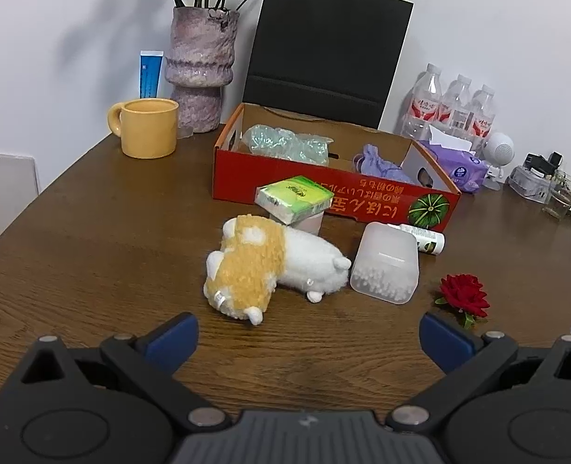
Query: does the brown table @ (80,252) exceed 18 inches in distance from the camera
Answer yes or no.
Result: no
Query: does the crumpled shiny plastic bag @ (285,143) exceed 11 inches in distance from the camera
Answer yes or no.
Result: yes
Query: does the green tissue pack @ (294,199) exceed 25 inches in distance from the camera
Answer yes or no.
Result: no
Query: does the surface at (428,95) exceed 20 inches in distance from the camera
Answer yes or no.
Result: yes
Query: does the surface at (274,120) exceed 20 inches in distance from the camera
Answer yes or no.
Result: yes
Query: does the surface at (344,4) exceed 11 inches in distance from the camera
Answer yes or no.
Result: yes
